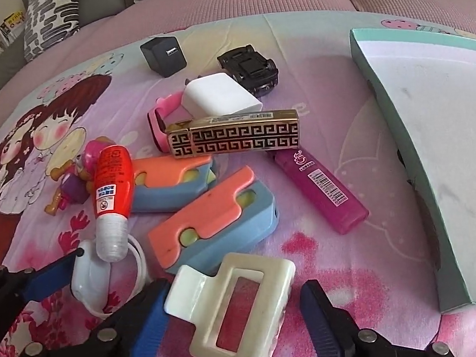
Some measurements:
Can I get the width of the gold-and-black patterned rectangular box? Looks like 2.3 cm.
